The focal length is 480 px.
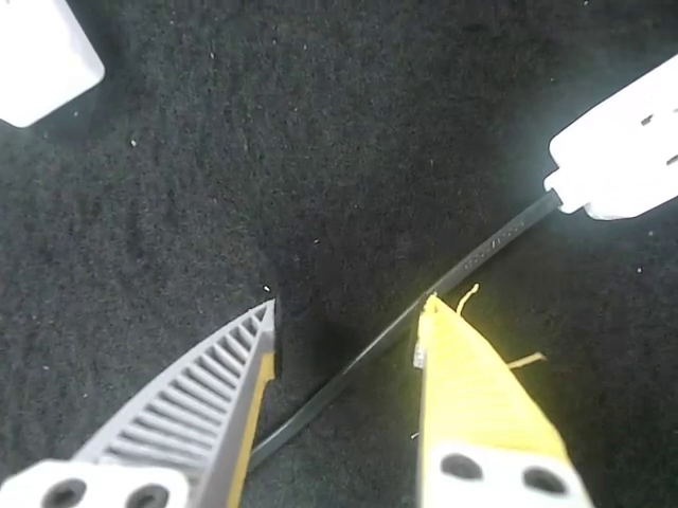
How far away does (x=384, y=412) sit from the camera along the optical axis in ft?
0.457

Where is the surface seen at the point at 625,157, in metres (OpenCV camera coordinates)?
(0.077, -0.023, 0.124)

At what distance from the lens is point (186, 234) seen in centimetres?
13.9

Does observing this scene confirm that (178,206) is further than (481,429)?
Yes

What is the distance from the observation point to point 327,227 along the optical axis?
0.141 m

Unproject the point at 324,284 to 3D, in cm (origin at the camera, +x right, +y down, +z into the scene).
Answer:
(0.0, 1.1, 14.0)

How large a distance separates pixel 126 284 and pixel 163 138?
43 millimetres

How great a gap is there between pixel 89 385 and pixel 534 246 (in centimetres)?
13.4

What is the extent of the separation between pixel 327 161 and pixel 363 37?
39mm

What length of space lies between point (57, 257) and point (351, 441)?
3.90 inches

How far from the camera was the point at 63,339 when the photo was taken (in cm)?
13.7

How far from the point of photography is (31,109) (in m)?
0.126

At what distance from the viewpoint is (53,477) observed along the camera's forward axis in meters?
0.068

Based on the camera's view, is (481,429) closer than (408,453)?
Yes

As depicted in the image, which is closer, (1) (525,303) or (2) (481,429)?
(2) (481,429)

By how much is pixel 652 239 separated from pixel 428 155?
0.070m

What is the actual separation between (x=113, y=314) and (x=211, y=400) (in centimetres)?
6.2

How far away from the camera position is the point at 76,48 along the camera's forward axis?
0.122m

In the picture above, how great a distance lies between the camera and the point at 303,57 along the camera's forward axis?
0.468ft

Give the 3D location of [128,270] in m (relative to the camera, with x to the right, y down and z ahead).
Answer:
(-0.056, 0.007, 0.138)

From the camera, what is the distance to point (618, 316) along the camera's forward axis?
0.462 ft
